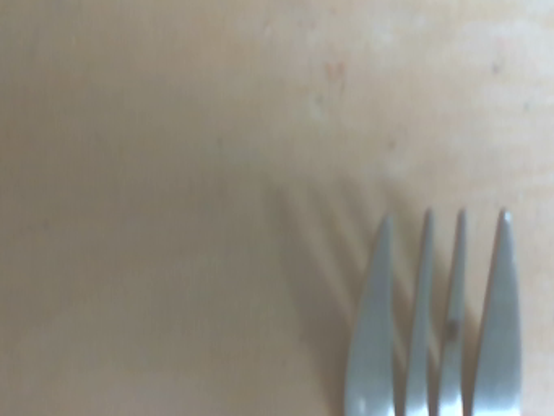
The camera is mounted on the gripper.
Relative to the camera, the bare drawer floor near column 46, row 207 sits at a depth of 16 centimetres.
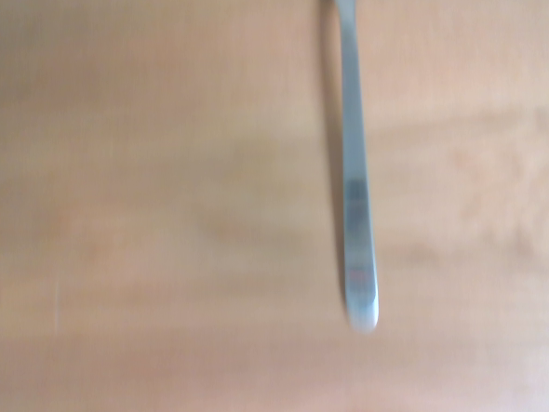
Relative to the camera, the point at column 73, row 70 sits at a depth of 25 centimetres.
